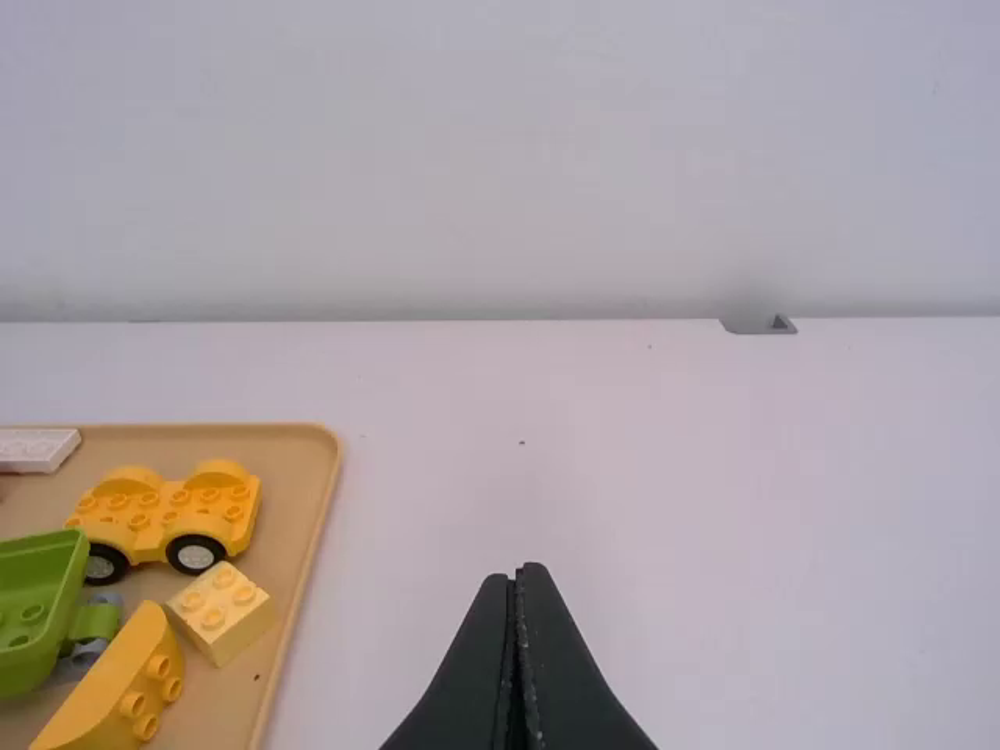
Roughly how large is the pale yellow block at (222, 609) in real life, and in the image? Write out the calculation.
True size ≈ 4.0 cm
Opposite edges: (197, 578), (250, 642)
Apparent size = √((250 − 197)² + (642 − 578)²) = 83 px
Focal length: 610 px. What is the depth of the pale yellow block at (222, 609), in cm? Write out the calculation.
Depth = focal length × true size / apparent size = 610 × 4.0 / 83 = 29.4 cm
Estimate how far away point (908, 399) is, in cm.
46.7
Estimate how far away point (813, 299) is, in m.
0.602
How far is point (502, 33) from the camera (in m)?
0.464
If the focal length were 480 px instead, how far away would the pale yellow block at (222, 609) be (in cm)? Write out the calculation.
Depth = focal length × true size / apparent size = 480 × 4.0 / 83 = 23.1 cm
